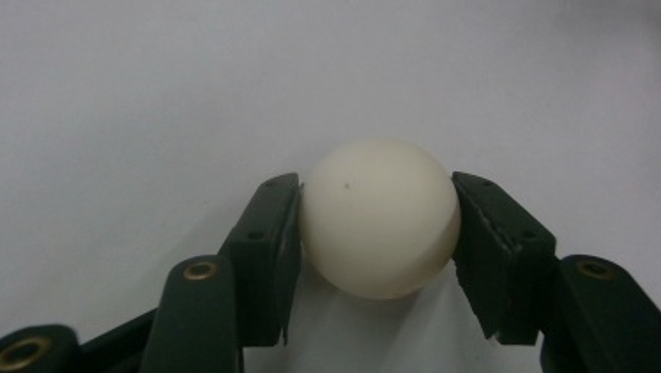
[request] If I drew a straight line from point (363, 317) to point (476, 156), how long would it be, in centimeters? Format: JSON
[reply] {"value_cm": 7.6}
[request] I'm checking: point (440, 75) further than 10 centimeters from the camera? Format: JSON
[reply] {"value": true}
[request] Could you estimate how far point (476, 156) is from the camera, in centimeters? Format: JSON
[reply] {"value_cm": 14.4}
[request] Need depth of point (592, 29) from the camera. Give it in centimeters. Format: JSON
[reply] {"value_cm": 20.3}
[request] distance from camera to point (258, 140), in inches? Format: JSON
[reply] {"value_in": 5.3}
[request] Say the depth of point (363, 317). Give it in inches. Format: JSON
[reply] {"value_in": 4.2}
